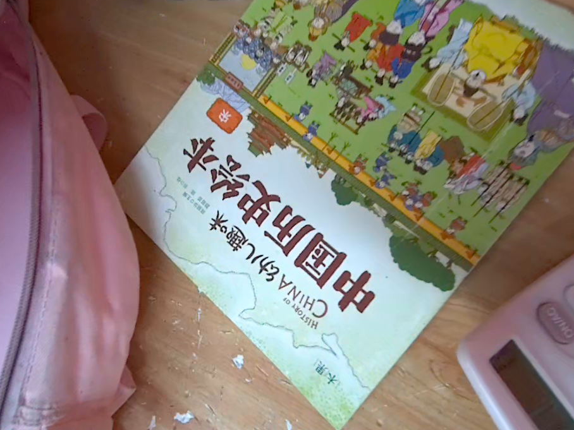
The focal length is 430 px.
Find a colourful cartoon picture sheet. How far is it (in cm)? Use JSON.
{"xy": [397, 94], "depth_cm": 24.2}
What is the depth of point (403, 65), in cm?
24.4
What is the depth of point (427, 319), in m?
0.215
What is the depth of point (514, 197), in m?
0.213
